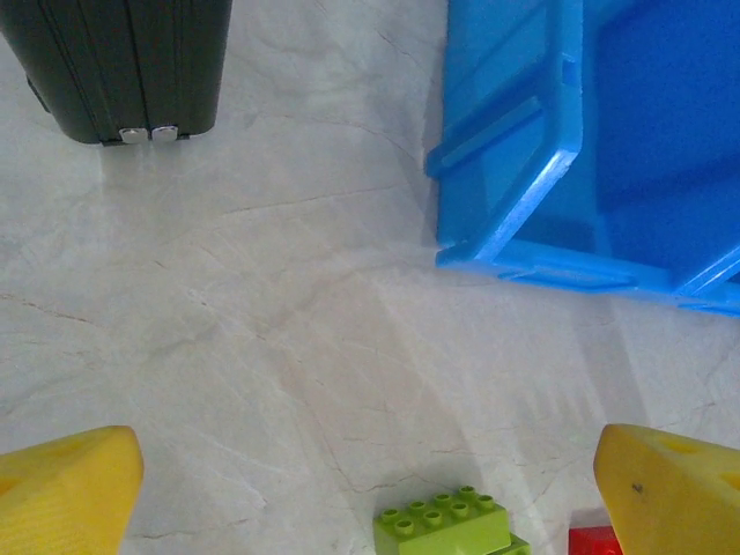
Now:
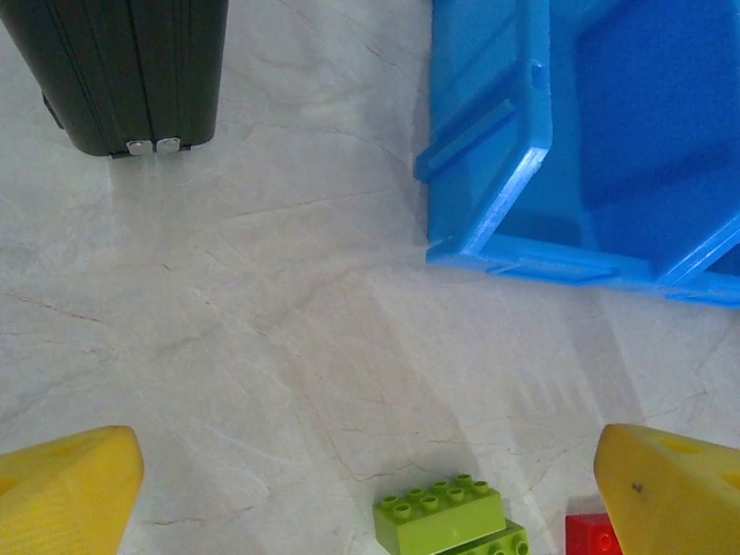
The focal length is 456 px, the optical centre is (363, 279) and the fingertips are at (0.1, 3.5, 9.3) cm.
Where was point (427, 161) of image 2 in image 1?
[440, 158]
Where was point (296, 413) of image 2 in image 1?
[295, 421]
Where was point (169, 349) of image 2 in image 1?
[162, 352]
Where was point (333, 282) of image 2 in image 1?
[337, 284]
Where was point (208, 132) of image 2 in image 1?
[209, 121]
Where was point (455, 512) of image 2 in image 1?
[459, 528]
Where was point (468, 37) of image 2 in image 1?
[490, 26]
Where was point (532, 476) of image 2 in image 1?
[536, 488]
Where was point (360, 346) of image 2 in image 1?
[363, 351]
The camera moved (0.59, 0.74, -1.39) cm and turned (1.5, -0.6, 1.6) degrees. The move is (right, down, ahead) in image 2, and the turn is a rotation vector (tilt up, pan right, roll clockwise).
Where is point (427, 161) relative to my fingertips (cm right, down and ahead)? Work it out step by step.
Match in image 1: (440, 158)
Lens distortion: small
With the camera's turn undone = (440, 158) rotated by (-1.5, 0.6, -1.6) degrees = (441, 168)
Shift in x = 441 - 427 = 14 px
Pixels from centre = 441 - 363 = 78 px
Depth = (focal length * move right - pixels from centre * move ahead) / shift = (456 * 0.59 - 78 * (-1.39)) / 14 = (269.04 - (-108.42)) / 14 = 377.46 / 14 = 27.0 cm
Right of the camera = (x - centre x) * depth / focal length = (427 - 363) * 27.0 / 456 = 3.8 cm
Down from the camera = (y - centre y) * depth / focal length = (161 - 279) * 27.0 / 456 = -7.0 cm
Offset = (right, down, depth) - fingertips = (3.8, -7.0, 27.0) - (0.1, 3.5, 9.3) = (3.7, -10.5, 17.7) cm
Between the fingers? no
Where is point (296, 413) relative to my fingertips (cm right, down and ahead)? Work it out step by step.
Match in image 1: (295, 421)
Lens distortion: small
With the camera's turn undone = (295, 421) rotated by (-1.5, 0.6, -1.6) degrees = (303, 436)
Shift in y = 436 - 413 = 23 px
Pixels from centre = 436 - 279 = 157 px
Depth = (focal length * move down - pixels from centre * move ahead) / shift = (456 * 0.74 - 157 * (-1.39)) / 23 = (337.44 - (-218.23)) / 23 = 555.67 / 23 = 24.2 cm
Right of the camera = (x - centre x) * depth / focal length = (296 - 363) * 24.2 / 456 = -3.6 cm
Down from the camera = (y - centre y) * depth / focal length = (413 - 279) * 24.2 / 456 = 7.1 cm
Offset = (right, down, depth) - fingertips = (-3.6, 7.1, 24.2) - (0.1, 3.5, 9.3) = (-3.7, 3.6, 14.9) cm
Between the fingers? no
